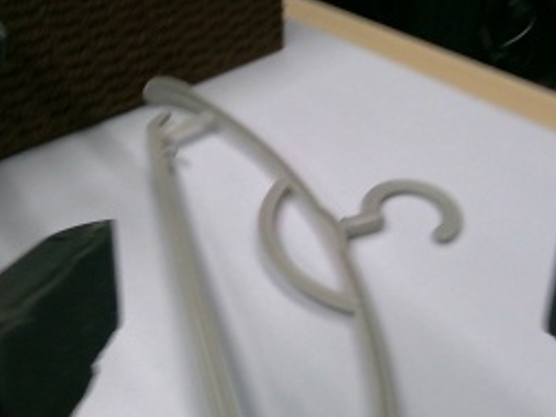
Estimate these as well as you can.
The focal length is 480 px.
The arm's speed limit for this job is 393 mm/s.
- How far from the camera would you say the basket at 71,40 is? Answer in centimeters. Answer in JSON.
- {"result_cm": 36.3}
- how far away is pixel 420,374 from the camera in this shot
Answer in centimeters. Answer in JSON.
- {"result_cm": 23.8}
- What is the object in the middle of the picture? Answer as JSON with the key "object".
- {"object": "clothes hanger"}
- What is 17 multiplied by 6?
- 17 multiplied by 6 is 102.
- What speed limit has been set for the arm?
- The arm's speed limit is 393 mm/s.
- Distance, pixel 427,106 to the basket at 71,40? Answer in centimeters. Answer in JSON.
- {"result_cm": 29.4}
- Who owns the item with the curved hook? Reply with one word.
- Unknown
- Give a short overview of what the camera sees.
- A pale plastic clothes item with a hook lies on a white surface that has a light wood-coloured edge. A dark brown, woven-looking object sits behind it at the upper left. Dark gripper parts show at the sides, and the picture is a little blurry.
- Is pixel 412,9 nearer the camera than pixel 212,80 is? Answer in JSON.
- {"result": false}
